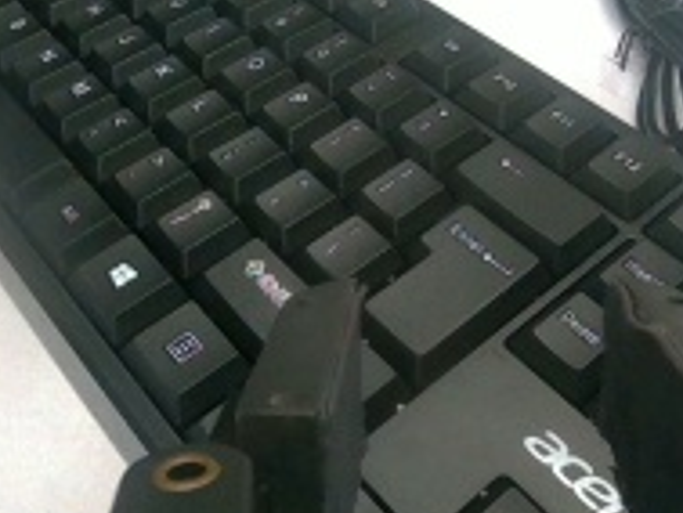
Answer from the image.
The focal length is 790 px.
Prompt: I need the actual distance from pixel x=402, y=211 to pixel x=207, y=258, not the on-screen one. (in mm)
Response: Around 42mm.

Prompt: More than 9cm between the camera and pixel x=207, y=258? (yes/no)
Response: Yes.

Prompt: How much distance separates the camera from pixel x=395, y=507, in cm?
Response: The depth is 13.0cm.

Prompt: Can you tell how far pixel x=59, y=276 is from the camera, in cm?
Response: It's about 17.2cm away.

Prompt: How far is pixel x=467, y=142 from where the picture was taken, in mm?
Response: Pixel x=467, y=142 sits about 179mm away.

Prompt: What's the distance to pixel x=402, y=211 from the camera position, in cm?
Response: 16.6cm.

